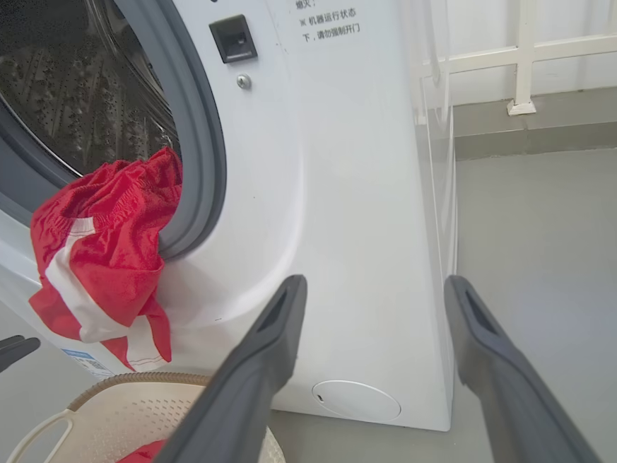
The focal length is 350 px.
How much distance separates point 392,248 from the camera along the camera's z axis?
0.220 m

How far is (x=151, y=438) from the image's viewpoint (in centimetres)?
51.9

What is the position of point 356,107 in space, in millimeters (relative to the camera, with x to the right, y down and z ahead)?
(24, -62, 170)

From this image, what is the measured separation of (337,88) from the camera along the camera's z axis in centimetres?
16.8

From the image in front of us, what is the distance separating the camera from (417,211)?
0.640 feet

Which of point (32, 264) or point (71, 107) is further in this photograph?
point (71, 107)

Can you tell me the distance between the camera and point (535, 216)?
24.11 inches

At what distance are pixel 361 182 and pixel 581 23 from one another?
0.842 meters

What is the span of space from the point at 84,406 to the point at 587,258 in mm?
758

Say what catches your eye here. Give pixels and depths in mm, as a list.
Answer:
- round filter cap (357,399): 383 mm
- cream basket (145,414): 496 mm
- white railing (527,47): 697 mm
- steel drum (54,81): 511 mm

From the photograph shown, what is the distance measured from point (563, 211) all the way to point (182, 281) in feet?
2.185

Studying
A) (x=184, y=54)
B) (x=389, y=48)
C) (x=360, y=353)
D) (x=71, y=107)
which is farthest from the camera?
(x=71, y=107)

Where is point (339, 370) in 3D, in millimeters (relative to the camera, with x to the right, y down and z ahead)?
(32, 140, 347)

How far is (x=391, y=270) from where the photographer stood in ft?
0.764

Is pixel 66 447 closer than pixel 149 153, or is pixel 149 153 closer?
pixel 66 447

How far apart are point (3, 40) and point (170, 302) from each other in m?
0.359

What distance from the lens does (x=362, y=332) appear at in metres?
0.291

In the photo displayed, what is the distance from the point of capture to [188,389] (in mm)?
437
